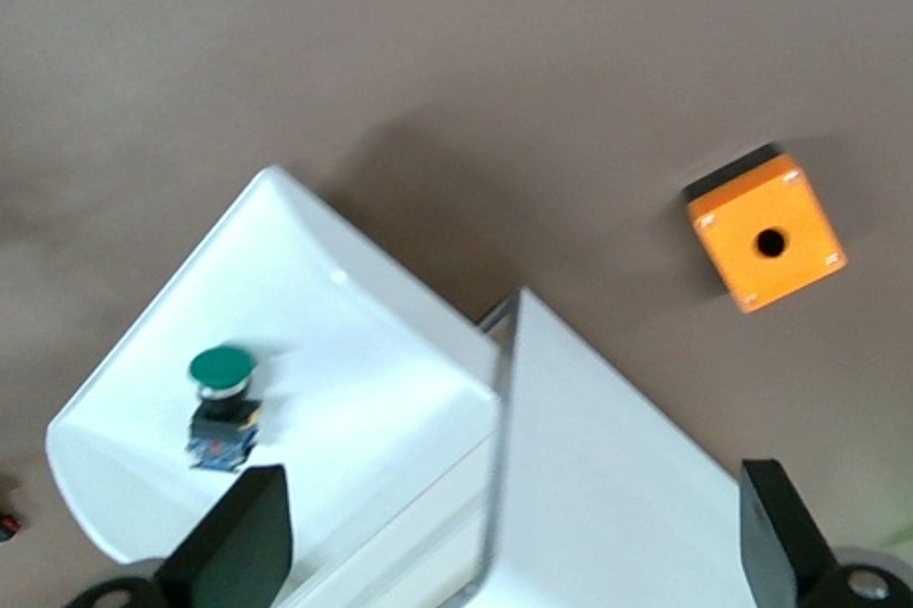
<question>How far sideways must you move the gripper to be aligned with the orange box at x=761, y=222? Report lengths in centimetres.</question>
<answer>13.9 cm right</answer>
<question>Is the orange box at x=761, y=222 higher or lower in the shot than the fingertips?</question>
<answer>higher</answer>
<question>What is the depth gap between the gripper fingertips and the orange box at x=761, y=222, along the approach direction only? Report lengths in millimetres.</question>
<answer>325 mm</answer>
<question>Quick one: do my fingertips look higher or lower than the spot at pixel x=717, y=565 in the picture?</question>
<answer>higher</answer>
